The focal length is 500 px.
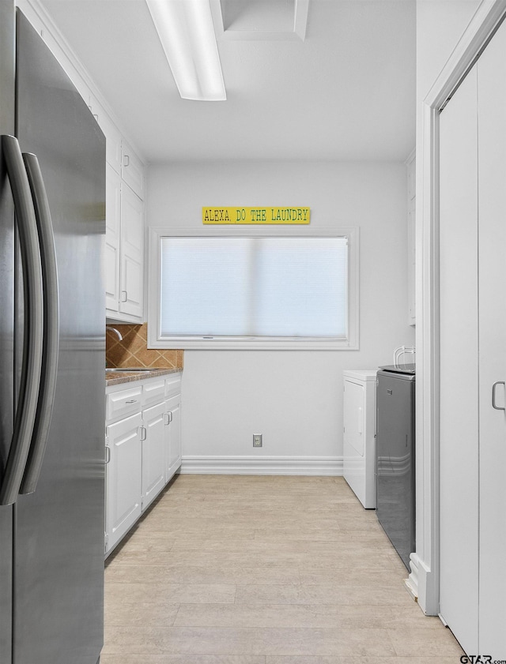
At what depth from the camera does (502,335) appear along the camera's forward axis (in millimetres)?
1409

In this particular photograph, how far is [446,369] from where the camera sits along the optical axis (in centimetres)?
185

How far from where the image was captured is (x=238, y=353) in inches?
164

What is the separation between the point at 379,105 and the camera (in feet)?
10.4

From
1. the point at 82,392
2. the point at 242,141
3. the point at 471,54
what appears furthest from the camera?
the point at 242,141

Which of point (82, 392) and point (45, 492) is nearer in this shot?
point (45, 492)

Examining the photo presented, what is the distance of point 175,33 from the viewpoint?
237 centimetres

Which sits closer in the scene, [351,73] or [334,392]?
[351,73]

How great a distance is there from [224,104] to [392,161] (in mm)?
1647

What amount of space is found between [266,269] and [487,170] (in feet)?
9.09

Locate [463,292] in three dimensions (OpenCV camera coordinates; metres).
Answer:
(0.72, -0.13, 1.70)

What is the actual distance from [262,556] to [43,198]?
2119mm

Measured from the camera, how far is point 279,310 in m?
4.21

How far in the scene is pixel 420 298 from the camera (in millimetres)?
2039

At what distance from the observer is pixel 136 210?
3902 mm

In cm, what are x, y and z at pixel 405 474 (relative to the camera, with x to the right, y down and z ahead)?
(69, 64, 225)

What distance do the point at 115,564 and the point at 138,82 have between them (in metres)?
2.60

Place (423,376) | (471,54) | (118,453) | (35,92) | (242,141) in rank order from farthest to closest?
(242,141)
(118,453)
(423,376)
(471,54)
(35,92)

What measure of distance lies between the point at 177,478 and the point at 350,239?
241cm

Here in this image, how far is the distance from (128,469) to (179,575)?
0.62m

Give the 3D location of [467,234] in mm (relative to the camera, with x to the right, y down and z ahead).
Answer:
(719, -328, 1675)

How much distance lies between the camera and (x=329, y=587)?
6.93ft
